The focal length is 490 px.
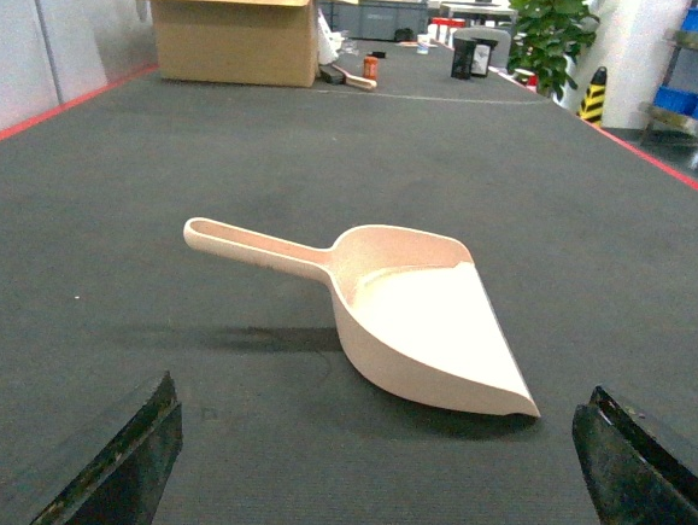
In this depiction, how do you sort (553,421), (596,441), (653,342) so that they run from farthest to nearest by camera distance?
(653,342) → (553,421) → (596,441)

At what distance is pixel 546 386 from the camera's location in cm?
39.6

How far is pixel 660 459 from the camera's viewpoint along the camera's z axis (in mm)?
78

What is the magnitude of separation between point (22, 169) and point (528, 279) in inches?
32.60

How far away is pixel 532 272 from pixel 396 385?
26.9cm

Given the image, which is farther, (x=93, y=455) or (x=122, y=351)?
(x=122, y=351)

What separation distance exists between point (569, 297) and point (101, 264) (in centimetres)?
51.4

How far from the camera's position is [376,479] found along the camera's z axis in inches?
12.62

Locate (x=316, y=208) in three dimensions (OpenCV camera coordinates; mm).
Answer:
(-49, -81, 730)

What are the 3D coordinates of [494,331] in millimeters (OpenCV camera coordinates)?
(136, 64, 454)

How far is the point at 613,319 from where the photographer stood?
0.480 m

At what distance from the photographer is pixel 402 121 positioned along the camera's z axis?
123.1 cm

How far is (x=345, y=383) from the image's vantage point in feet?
1.301

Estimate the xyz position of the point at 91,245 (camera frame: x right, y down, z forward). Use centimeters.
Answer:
(-31.4, -2.1, 59.0)

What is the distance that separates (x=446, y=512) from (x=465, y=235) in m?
0.413

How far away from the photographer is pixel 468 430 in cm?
35.5

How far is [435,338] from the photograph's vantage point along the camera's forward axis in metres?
0.443

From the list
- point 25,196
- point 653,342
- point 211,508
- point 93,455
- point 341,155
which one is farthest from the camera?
point 341,155

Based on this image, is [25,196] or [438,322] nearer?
[438,322]

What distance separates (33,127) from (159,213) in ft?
1.868

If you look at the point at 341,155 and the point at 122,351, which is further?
the point at 341,155

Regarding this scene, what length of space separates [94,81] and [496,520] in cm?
140.8

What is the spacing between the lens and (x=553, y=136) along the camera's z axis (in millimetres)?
1073
